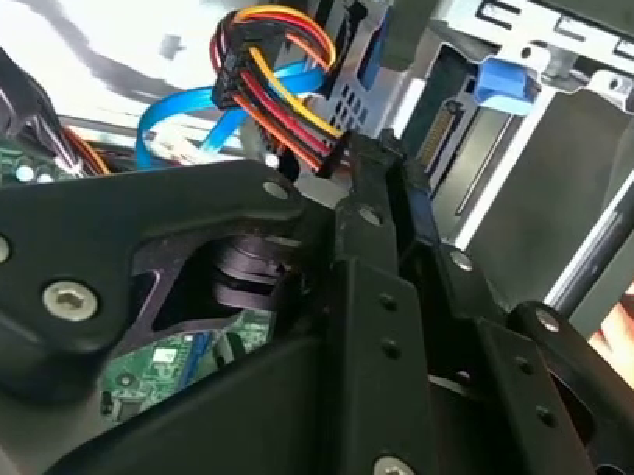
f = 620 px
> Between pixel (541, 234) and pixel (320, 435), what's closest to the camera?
pixel (320, 435)
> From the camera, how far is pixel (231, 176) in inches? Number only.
4.2
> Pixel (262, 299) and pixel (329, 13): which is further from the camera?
pixel (329, 13)
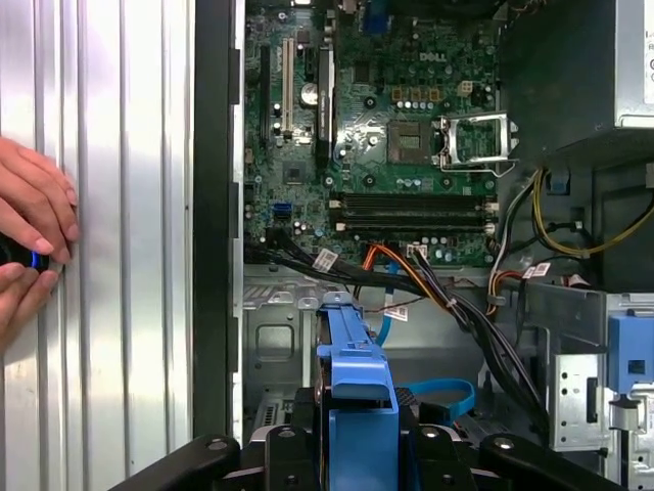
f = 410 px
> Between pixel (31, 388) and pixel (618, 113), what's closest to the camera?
pixel (618, 113)
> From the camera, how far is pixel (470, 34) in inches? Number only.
15.4
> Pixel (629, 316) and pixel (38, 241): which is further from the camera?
pixel (38, 241)
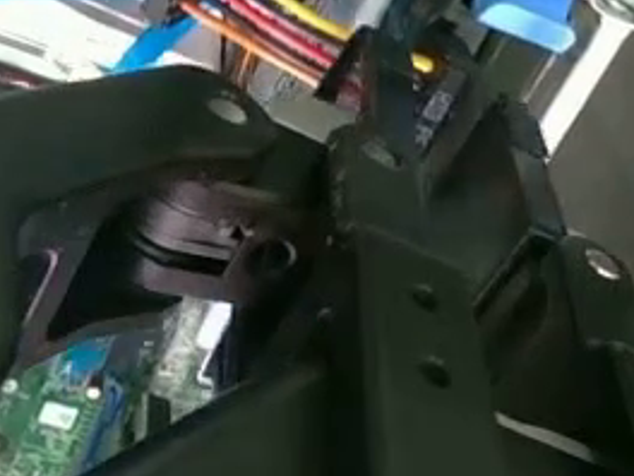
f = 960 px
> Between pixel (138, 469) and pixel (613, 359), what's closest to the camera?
pixel (138, 469)
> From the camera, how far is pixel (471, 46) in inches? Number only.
6.4
